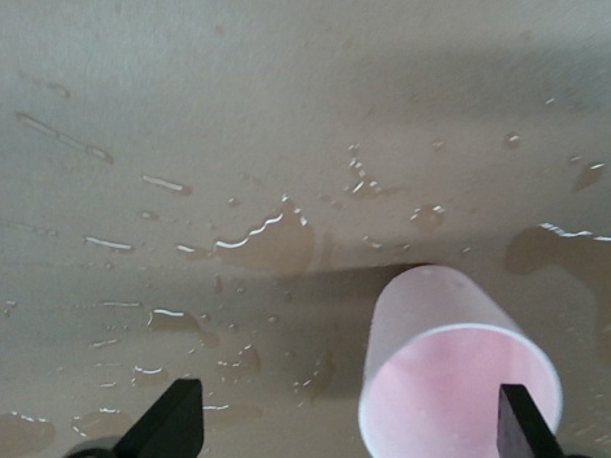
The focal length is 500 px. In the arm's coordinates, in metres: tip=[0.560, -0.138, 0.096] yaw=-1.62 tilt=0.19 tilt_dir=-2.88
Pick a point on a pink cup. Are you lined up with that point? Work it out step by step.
Pink cup: pixel (444, 345)
Going straight down, the gripper lands at: (351, 288)
Gap right in the picture: about 0.049 m
Gap up in the picture: about -0.033 m
Picture right, in the arm's axes = (cos(yaw), sin(yaw)) = (cos(-1.62), sin(-1.62)) = (-0.049, -0.999)
Picture up, in the arm's axes = (-sin(yaw), cos(yaw)) = (0.999, -0.049)
Move = gap right * picture right + gap up * picture up = 0.049 * (-0.049, -0.999) + (-0.033) * (0.999, -0.049) = (-0.035, -0.047) m
Target = tip + move = (0.560, -0.138) + (-0.035, -0.047) = (0.525, -0.185) m
Distance to move = sqrt((-0.035)^2 + (-0.047)^2) = 0.059 m
Lined up (within 0.02 m)? 0.059 >= 0.02, so no
